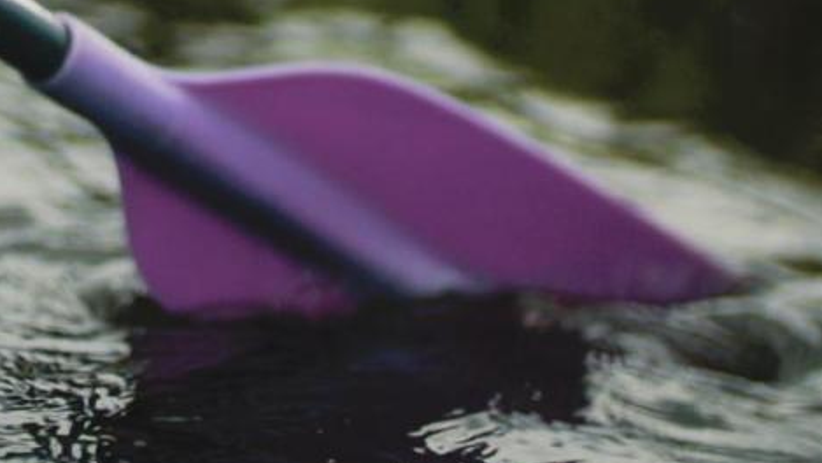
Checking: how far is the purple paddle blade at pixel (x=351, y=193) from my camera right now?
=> Maybe 119.8cm.
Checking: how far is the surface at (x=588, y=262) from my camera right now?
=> Maybe 119.9cm.
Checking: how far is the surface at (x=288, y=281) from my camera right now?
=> Maybe 118.7cm.
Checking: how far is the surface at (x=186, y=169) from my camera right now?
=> Maybe 115.5cm.
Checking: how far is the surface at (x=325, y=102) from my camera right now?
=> Maybe 120.3cm.
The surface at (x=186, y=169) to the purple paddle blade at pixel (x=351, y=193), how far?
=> That's roughly 8.5cm.
